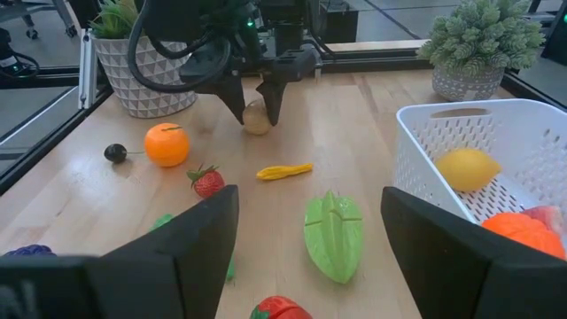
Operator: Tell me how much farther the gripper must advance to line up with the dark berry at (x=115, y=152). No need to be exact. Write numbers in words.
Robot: twenty-five centimetres
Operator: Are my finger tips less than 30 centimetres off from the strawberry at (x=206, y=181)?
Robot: yes
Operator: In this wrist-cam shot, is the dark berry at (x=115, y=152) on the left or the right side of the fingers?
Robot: left
